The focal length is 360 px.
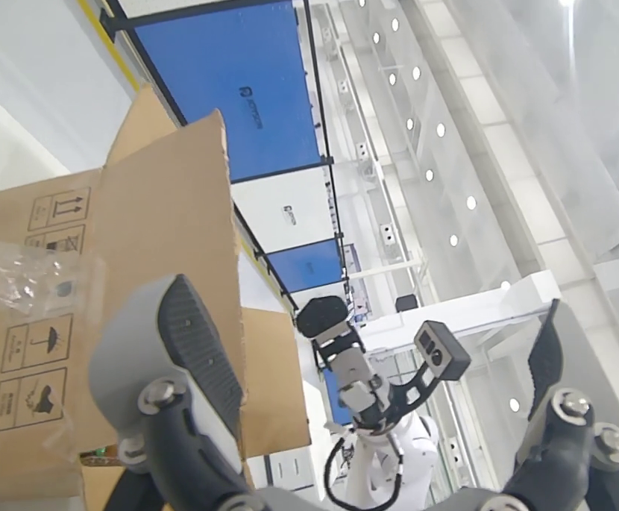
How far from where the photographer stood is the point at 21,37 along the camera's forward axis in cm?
152.6

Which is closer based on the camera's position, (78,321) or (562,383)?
(562,383)

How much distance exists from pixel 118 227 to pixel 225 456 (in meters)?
0.26

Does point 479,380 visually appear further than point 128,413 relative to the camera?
Yes

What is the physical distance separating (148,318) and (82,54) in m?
2.31

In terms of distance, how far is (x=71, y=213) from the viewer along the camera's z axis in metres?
0.31

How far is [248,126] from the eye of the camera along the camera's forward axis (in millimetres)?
2930

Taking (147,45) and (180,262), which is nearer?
(180,262)

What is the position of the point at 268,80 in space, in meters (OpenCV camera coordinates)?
(-0.274, -1.199, 2.609)

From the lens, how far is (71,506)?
1.277 feet

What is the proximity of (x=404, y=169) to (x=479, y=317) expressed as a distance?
3.86m

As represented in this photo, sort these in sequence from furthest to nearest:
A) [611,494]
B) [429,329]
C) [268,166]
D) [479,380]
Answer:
[479,380] > [268,166] > [429,329] > [611,494]

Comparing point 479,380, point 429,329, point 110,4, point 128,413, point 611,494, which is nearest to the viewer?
point 611,494

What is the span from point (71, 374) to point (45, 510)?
0.781 feet

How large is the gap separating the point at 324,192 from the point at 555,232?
3.50 m

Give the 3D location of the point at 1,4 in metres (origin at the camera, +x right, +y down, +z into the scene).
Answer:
(-1.116, -0.906, 1.452)

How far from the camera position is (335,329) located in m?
0.40

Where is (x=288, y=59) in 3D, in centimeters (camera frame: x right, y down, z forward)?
(-13.7, -129.2, 248.5)

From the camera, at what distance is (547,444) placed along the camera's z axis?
2.46 inches

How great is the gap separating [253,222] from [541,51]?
183.76 inches

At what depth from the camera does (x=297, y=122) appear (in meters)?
2.95

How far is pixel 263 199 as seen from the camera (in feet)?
12.13

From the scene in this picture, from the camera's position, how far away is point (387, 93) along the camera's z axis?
7867 millimetres
